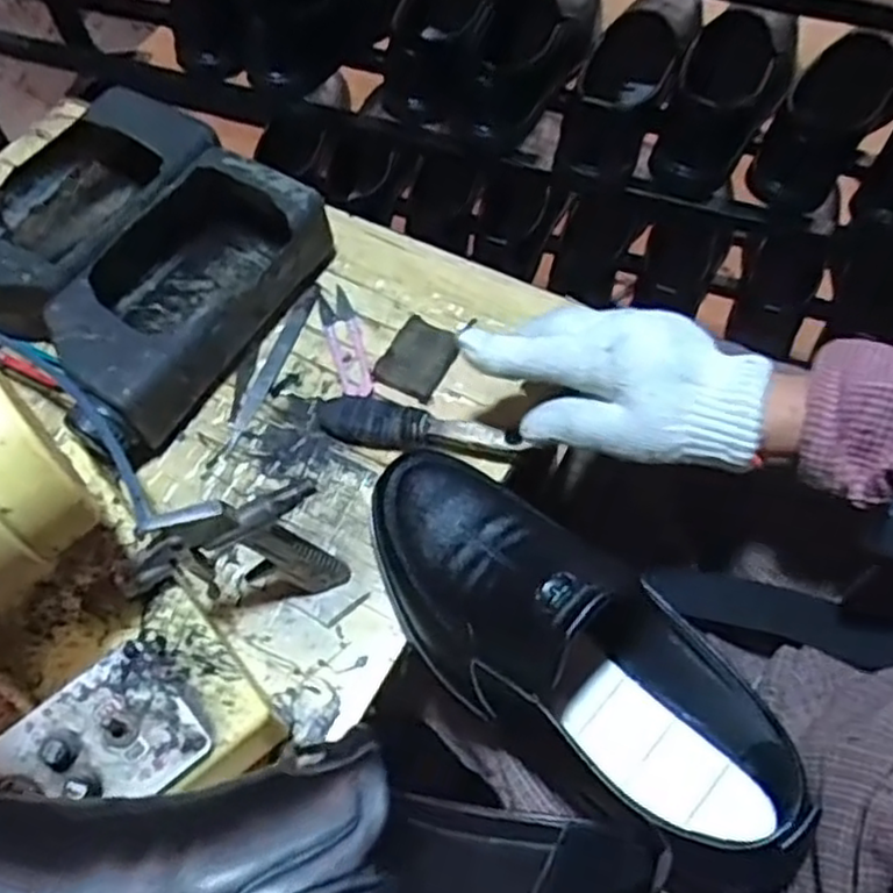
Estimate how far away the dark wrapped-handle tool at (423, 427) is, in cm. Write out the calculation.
Opposite edges: (317, 420), (532, 443)
Physical size across the line of sight ≈ 13.8 cm
Size in the image = √((532 - 317)² + (443 - 420)²) = 216 px
Focal length ≈ 830 px
Distance = focal length · physical size / size in the image = 830 · 13.8 / 216 = 53.0 cm
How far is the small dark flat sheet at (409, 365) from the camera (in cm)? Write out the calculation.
Opposite edges: (439, 328), (399, 392)
Physical size across the line of sight ≈ 5.1 cm
Size in the image = √((439 - 399)² + (392 - 328)²) = 75 px
Distance = focal length · physical size / size in the image = 830 · 5.1 / 75 = 56.4 cm
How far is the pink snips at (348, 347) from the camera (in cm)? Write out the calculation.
Opposite edges: (336, 286), (370, 394)
Physical size across the line of sight ≈ 7.9 cm
Size in the image = √((370 - 336)² + (394 - 286)²) = 113 px
Distance = focal length · physical size / size in the image = 830 · 7.9 / 113 = 58.0 cm
